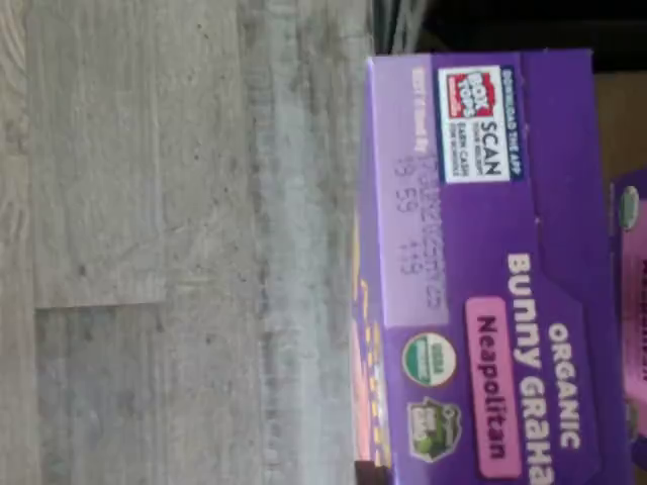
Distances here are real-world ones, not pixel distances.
how far the point at 223,19 from the point at 259,108
Tell me briefly. -> 6.3 centimetres
What's the as-the-crow-flies distance from the point at 290,95 to the point at 261,214? Tell me briefly. -> Close to 8.1 centimetres.
Please determine how far apart the point at 321,324 and the point at 241,207 are. Tell me briefly. -> Straight line: 9.3 centimetres.
From where this photo was taken, how far away is the point at 223,19? Tell me briefly. -> That's 40.3 centimetres.
Report the depth value at the point at 290,95. Tell me briefly. -> I'd estimate 40.1 centimetres.
